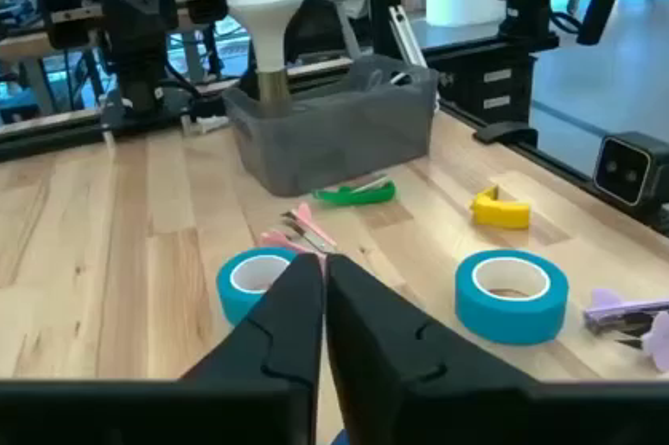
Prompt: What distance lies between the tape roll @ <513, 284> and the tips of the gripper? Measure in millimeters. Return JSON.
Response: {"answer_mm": 246}

